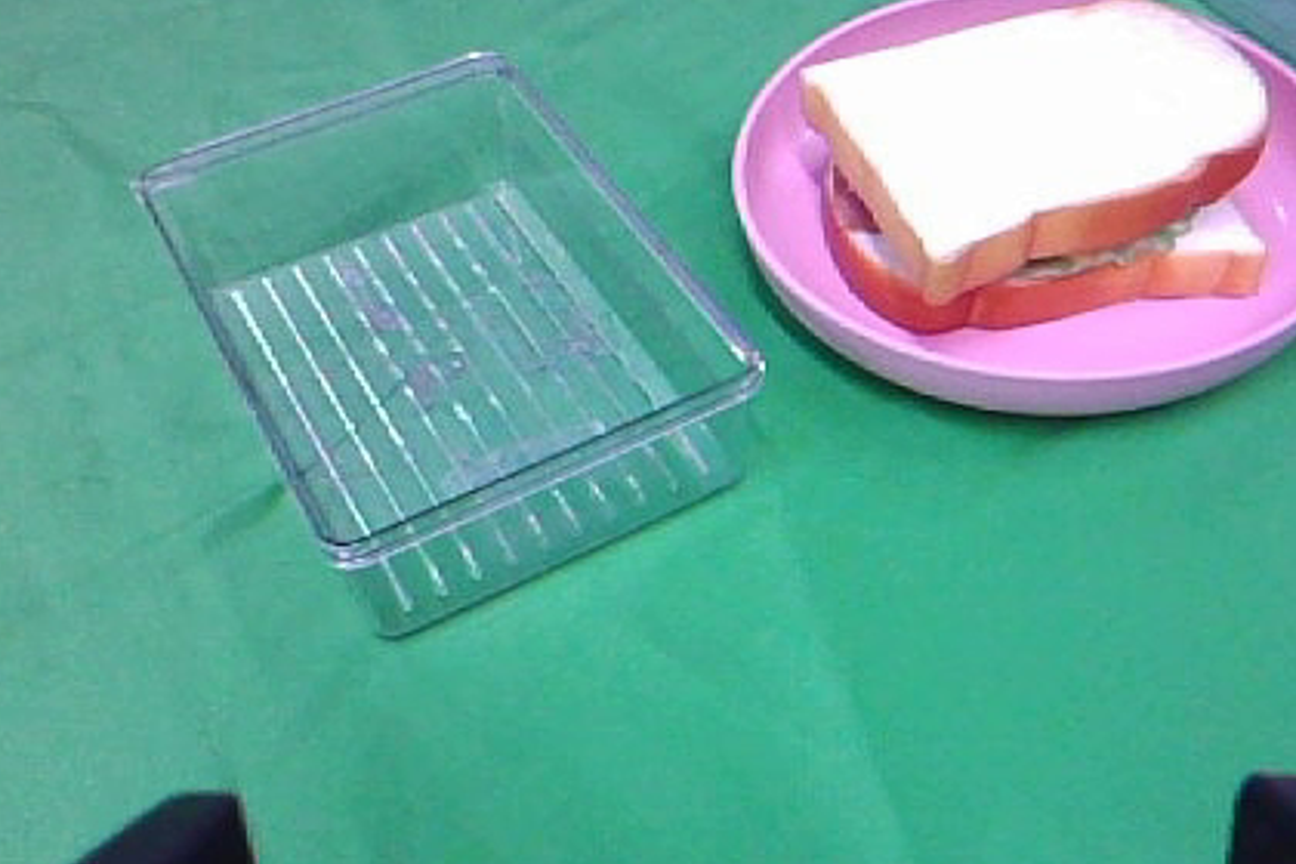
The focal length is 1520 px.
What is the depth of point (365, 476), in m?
0.47
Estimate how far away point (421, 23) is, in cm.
63.9
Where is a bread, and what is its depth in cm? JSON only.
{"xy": [1217, 257], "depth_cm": 50.0}
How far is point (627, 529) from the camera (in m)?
0.45
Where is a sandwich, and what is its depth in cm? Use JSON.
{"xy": [1038, 165], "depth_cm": 48.1}
